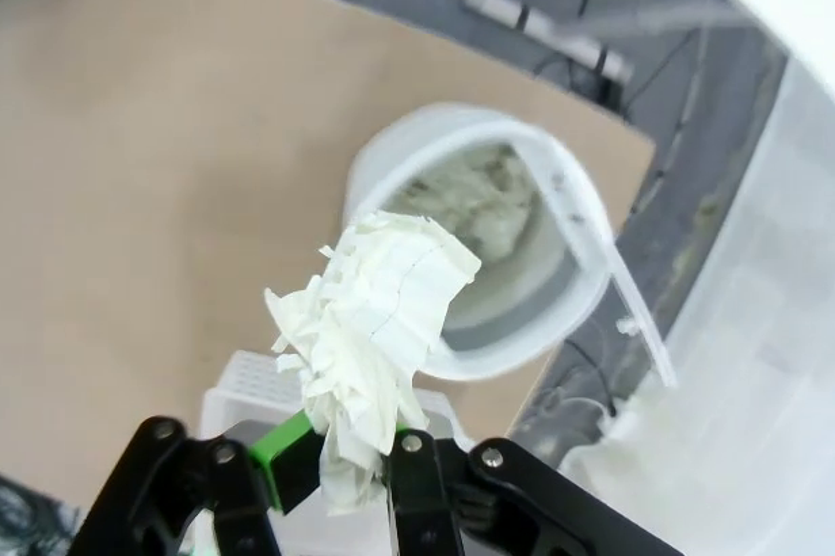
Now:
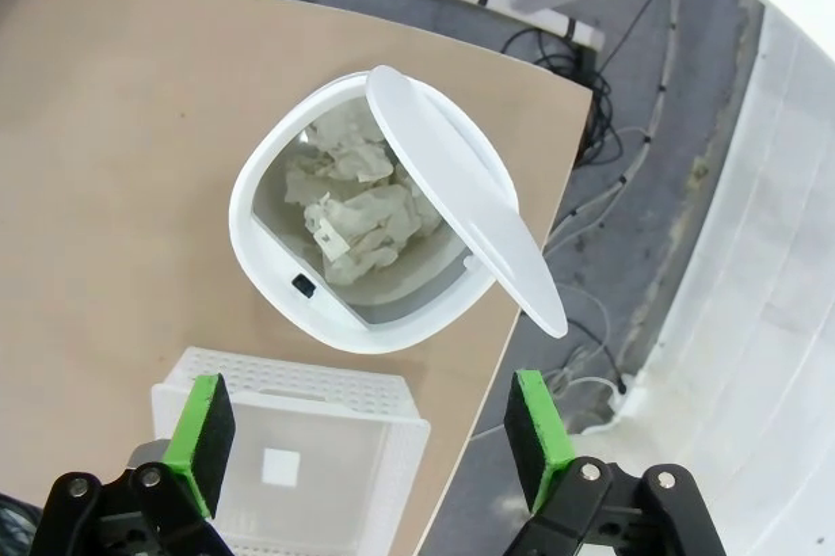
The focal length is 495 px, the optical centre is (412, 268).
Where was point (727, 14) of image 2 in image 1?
[750, 61]
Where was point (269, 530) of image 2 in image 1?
[290, 528]
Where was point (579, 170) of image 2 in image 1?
hidden
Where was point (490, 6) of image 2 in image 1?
[526, 31]
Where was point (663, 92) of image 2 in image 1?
[681, 130]
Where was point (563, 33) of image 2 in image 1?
[593, 65]
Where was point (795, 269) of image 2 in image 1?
[791, 312]
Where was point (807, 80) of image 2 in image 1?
[821, 132]
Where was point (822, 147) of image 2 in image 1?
[829, 198]
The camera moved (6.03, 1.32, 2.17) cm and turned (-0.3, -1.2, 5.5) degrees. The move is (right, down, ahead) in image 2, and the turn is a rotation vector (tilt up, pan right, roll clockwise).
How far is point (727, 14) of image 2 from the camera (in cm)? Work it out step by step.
Same point in image 1: (750, 61)
Lens distortion: too large to triangulate
Depth by eye ≈ 118.3 cm
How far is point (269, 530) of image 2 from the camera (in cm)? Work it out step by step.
Same point in image 1: (290, 528)
Lens distortion: too large to triangulate
Depth by eye ≈ 48.8 cm
